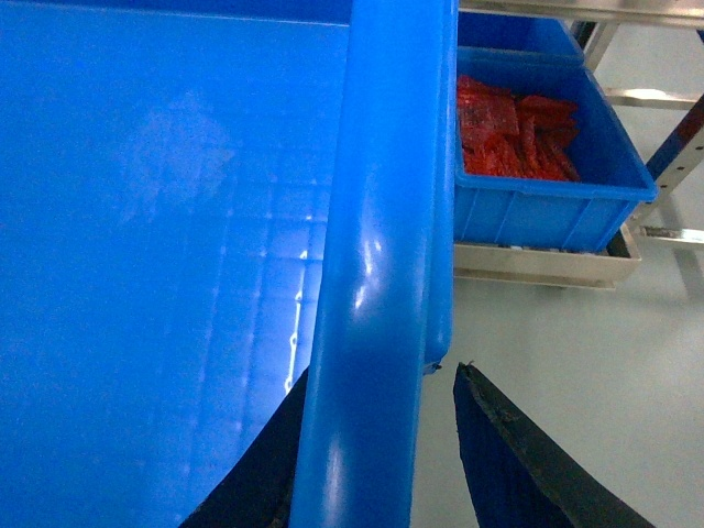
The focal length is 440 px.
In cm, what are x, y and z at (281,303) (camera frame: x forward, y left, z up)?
(22.3, 4.0, -1.5)

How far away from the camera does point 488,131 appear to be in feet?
3.155

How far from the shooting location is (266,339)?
21.8 centimetres

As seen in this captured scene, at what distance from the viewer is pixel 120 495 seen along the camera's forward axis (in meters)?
0.200

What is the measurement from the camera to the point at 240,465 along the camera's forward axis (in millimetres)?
65

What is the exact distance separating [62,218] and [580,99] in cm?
105.2

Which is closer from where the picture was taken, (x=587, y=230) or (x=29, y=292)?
(x=29, y=292)

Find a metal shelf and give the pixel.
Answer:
(538, 271)

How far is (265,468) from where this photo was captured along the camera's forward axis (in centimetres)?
6.4

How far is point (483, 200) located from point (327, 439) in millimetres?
793

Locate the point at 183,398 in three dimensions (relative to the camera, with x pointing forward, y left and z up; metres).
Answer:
(0.211, 0.085, -0.061)

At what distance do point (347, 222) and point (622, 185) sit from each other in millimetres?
924

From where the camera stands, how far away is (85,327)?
8.85 inches

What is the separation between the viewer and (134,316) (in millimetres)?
225

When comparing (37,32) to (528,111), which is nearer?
(37,32)

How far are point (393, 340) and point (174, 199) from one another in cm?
20.9

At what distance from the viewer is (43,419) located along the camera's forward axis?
21.2cm

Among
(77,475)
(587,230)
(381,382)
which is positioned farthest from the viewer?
(587,230)
